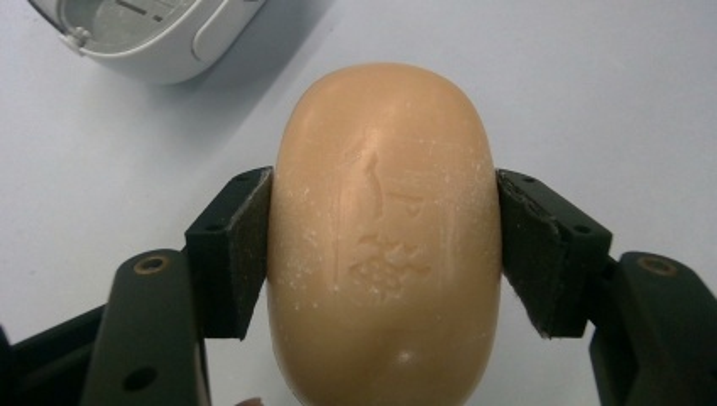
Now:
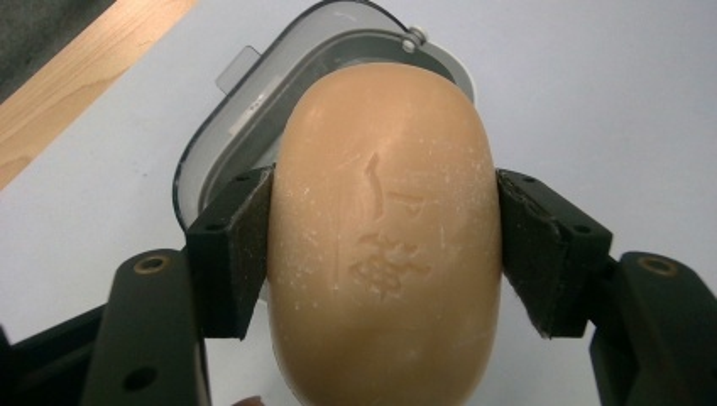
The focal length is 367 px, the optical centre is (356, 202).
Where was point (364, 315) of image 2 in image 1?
moved
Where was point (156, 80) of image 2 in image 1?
out of view
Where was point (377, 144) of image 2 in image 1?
moved
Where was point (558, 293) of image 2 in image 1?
on the gripper
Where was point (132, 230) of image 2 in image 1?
[24, 69]
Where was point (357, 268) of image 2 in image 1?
moved
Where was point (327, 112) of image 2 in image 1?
moved
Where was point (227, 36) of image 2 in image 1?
out of view
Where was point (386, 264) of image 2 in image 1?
moved
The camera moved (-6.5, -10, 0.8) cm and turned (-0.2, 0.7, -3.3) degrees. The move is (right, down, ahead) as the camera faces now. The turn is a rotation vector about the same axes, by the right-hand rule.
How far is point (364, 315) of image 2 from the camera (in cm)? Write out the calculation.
Match in image 1: it moved, so can't triangulate
Depth ≈ 7.8 cm
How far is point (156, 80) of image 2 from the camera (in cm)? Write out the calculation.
Match in image 1: out of view, so can't triangulate
Depth ≈ 21.0 cm
